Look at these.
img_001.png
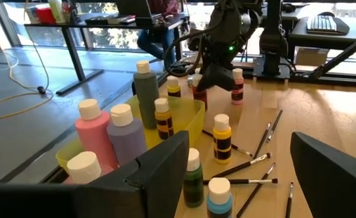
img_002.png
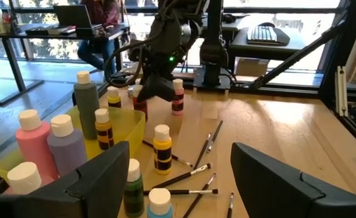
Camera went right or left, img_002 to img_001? left
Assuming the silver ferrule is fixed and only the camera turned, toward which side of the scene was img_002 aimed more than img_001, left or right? right
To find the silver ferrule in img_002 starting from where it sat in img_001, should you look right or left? left
